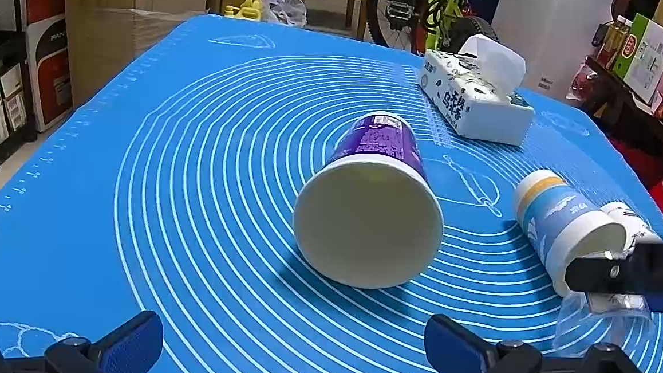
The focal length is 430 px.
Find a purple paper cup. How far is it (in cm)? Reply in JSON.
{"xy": [373, 208], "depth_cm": 21.9}
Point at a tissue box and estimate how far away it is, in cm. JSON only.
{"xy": [476, 99], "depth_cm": 39.5}
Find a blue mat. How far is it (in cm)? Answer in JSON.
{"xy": [210, 196], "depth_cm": 29.1}
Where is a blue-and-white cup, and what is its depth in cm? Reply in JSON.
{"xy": [562, 225], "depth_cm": 25.2}
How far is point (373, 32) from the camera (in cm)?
179.7
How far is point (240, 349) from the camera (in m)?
0.207
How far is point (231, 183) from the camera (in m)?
0.305
